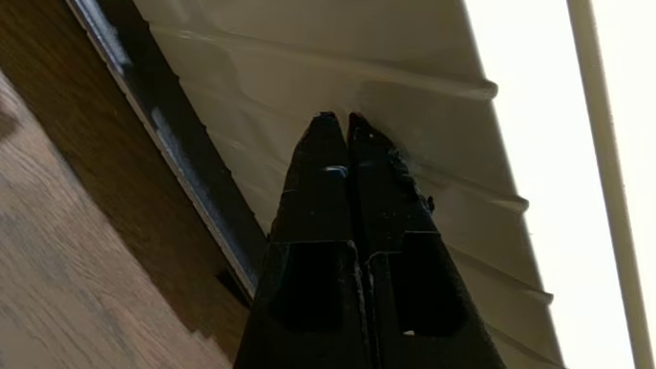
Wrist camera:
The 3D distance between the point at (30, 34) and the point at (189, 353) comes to 31.4 cm.
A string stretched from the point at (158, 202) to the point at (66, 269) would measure 9.1 cm.
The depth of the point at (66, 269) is 47.8 cm.
